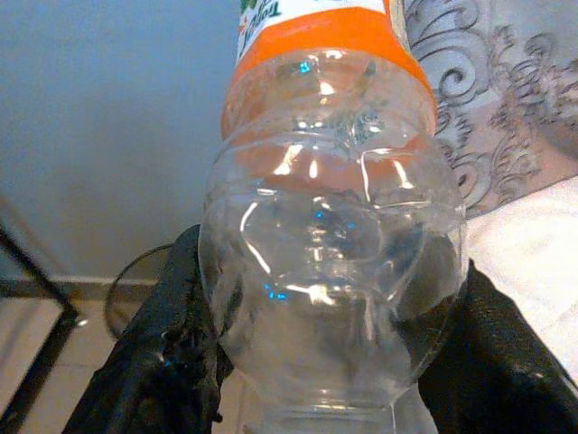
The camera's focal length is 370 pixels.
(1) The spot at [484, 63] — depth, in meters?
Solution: 0.270 meters or so.
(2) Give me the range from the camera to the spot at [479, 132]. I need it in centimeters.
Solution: Roughly 29.0 centimeters from the viewpoint.
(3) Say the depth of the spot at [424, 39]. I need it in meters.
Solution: I'd estimate 0.272 meters.
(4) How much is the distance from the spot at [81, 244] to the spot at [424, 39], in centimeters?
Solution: approx 85.5 centimeters
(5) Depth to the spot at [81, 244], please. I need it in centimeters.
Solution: That's 85.5 centimeters.
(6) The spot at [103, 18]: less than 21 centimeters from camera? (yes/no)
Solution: No
